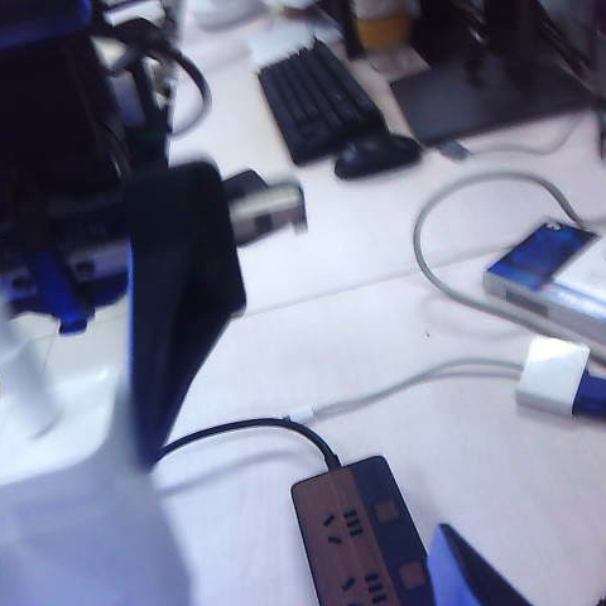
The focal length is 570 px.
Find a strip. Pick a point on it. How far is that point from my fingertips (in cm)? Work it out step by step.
Where the fingertips would meet: at (211, 524), depth ≈ 9.6 cm
Strip: at (365, 535), depth ≈ 36.2 cm
Forward = object depth - fingertip depth = 36.2 - 9.6 = 26.6 cm
Right of the fingertips ≈ 7.2 cm
Down from the fingertips ≈ 11.0 cm
Straight-line distance = √(forward² + right² + down²) = √(26.6² + 7.2² + 11.0²) = 29.7 cm
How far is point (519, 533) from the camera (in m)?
0.374
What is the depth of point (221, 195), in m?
0.174
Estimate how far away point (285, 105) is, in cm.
91.8
